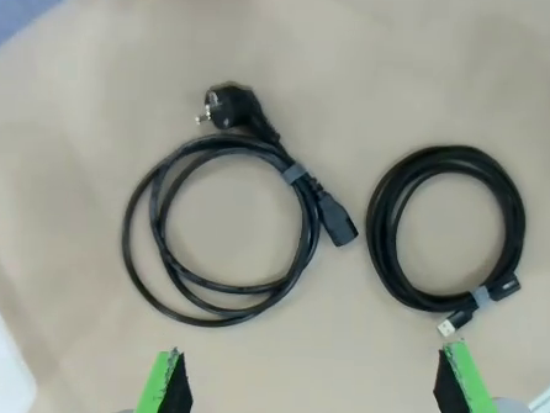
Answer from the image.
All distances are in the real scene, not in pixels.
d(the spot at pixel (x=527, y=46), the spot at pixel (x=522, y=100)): 6.3 cm
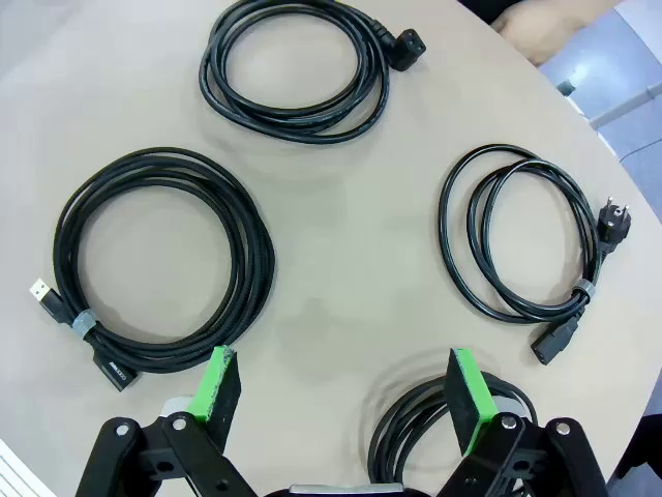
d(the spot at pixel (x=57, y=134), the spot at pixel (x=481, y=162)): 34.9 cm
